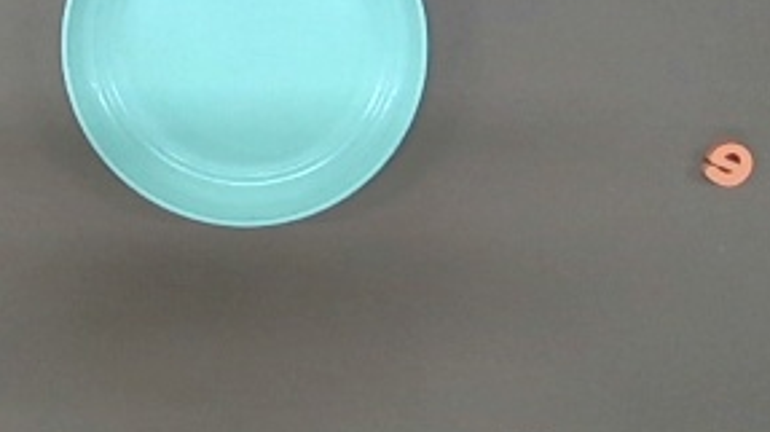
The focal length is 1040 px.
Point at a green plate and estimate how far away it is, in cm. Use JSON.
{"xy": [245, 25], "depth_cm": 57.6}
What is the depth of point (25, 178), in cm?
59.8
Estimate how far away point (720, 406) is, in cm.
62.1
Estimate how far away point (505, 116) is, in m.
0.59
